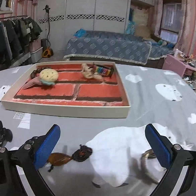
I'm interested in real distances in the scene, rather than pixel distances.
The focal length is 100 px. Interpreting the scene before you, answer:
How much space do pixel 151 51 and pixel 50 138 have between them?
183.7 centimetres

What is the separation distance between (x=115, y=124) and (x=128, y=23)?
371.0 cm

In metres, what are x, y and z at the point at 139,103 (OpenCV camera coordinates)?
(0.106, 0.014, 0.253)

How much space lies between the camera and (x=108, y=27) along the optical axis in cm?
280.6

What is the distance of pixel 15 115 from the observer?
20.5 centimetres

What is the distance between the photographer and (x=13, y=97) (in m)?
0.249

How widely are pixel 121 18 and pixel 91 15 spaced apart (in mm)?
992

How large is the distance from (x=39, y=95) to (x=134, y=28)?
374.3 cm

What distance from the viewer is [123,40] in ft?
4.453

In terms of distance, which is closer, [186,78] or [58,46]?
[186,78]

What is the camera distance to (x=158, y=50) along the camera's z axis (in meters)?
1.431

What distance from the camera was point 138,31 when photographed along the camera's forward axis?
9.368ft

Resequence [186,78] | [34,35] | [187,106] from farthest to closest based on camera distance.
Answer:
[34,35] > [186,78] > [187,106]

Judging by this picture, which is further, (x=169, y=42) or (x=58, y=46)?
(x=58, y=46)

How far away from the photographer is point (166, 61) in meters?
1.481

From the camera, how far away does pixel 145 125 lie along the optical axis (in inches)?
7.86

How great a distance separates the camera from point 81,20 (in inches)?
102.69

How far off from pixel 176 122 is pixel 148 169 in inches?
5.69

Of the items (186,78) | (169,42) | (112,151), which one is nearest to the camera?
(112,151)

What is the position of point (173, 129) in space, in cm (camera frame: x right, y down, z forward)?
(17.3, 7.4, 18.3)

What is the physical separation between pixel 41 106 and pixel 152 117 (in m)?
0.250

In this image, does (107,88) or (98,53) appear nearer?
(107,88)

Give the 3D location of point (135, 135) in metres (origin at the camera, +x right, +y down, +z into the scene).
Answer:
(0.073, 0.073, 0.184)
